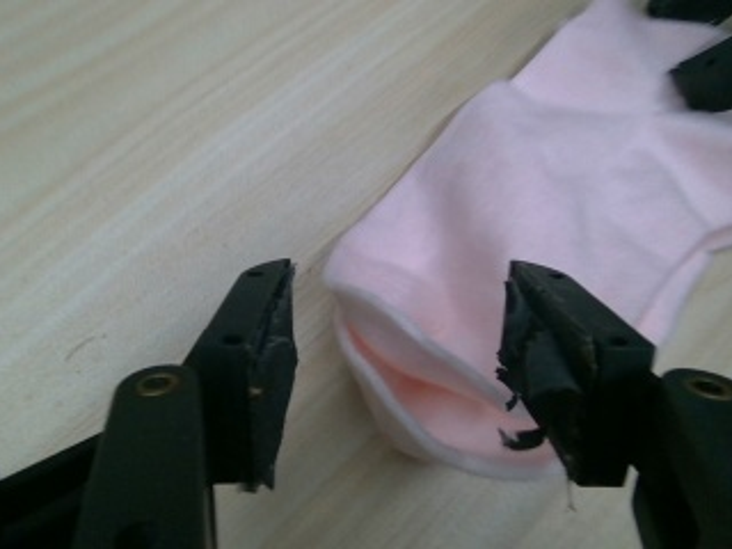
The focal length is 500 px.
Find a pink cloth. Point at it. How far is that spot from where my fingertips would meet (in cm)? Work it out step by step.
Where the fingertips would meet: at (402, 303), depth ≈ 11.2 cm
Pink cloth: at (577, 177), depth ≈ 15.7 cm
Forward = object depth - fingertip depth = 15.7 - 11.2 = 4.5 cm
Right of the fingertips ≈ 6.0 cm
Down from the fingertips ≈ -3.7 cm
Distance = √(forward² + right² + down²) = √(4.5² + 6.0² + (-3.7)²) = 8.4 cm
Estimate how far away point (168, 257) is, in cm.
14.7
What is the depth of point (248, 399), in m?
0.07
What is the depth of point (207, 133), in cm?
16.1
